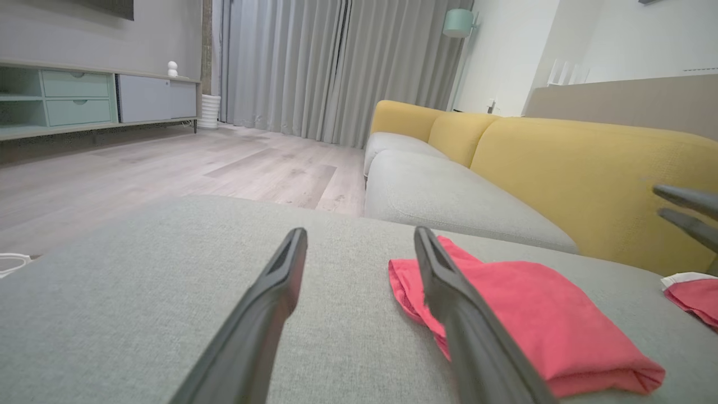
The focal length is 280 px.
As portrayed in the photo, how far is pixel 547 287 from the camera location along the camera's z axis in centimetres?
29.6

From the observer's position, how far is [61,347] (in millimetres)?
185

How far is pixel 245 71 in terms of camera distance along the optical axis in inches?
136.66

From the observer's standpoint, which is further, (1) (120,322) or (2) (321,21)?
(2) (321,21)

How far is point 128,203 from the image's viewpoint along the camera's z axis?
1.160 m

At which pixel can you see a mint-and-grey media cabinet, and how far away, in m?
[84,98], 1.524 m

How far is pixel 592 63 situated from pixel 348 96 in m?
2.570

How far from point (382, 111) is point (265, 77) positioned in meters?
1.759

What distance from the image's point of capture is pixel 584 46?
5.237 feet

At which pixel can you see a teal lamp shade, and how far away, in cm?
[458, 22], 269.7 cm

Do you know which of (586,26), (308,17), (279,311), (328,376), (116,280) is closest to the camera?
(279,311)

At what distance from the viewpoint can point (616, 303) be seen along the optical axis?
361 millimetres

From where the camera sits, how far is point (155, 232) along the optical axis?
343mm

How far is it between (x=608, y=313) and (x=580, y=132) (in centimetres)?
80.9

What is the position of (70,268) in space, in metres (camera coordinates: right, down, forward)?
(-0.290, 0.056, 0.261)

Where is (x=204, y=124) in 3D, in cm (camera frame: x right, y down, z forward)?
(-169.0, -97.6, 296.1)

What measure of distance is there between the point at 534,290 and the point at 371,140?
2.212 meters

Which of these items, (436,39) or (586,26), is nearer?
(586,26)

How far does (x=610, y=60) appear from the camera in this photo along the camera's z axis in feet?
4.689
